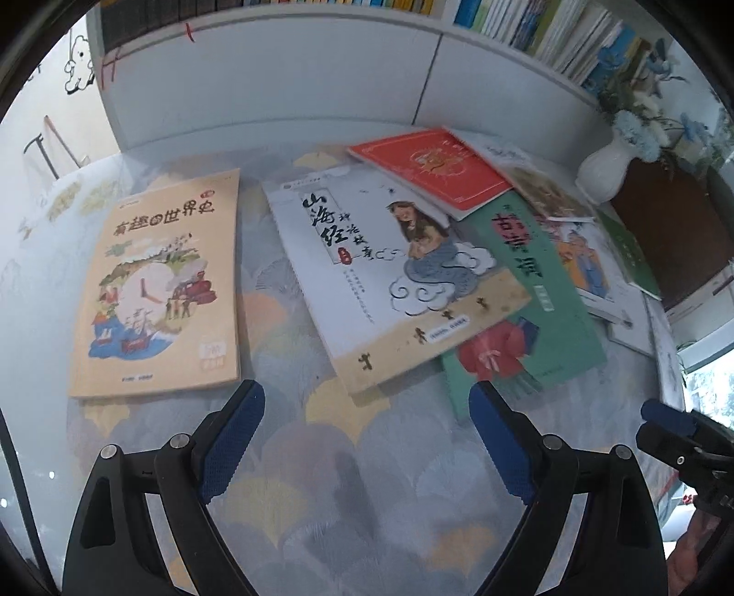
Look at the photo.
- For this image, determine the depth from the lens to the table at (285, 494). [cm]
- The distance from the camera to the table at (285, 494) is 14.9 centimetres.
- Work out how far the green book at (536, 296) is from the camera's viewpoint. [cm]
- The green book at (536, 296) is at a depth of 21.9 centimetres.
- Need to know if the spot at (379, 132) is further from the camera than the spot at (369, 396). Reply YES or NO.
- YES
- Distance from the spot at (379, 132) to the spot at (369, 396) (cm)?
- Taking depth into account, the spot at (369, 396) and the spot at (379, 132) are 35.1 centimetres apart.
